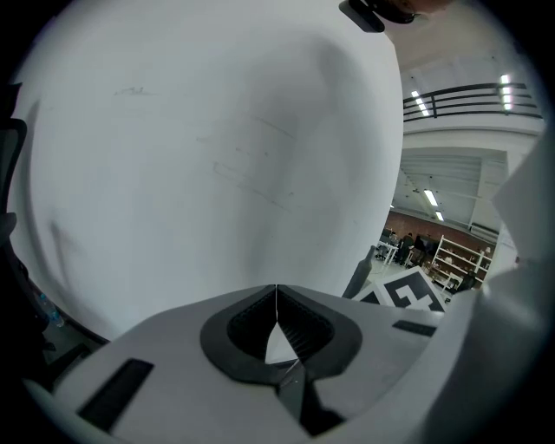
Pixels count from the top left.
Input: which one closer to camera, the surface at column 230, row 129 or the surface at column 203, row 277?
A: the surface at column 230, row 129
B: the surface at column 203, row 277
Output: A
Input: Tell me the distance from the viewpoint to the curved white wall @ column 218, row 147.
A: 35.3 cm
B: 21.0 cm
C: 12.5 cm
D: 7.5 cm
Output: B
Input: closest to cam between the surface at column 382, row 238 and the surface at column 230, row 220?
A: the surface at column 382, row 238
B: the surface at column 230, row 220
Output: B
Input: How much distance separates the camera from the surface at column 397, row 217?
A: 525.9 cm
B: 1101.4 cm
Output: A
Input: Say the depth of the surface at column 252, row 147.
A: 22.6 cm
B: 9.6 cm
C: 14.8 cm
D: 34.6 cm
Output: A
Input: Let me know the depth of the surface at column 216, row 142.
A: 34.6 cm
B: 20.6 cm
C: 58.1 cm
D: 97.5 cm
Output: B
